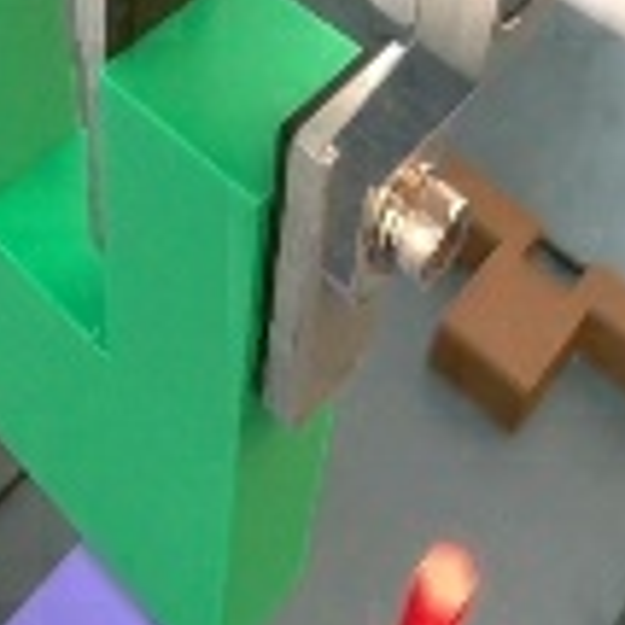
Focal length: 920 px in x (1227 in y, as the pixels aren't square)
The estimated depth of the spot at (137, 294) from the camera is 6.1 in.
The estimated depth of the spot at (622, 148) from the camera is 24.5 in.
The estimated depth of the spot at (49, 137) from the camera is 7.7 in.
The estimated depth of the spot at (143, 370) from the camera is 6.5 in.
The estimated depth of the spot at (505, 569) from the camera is 19.4 in.
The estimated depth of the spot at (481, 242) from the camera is 23.4 in.
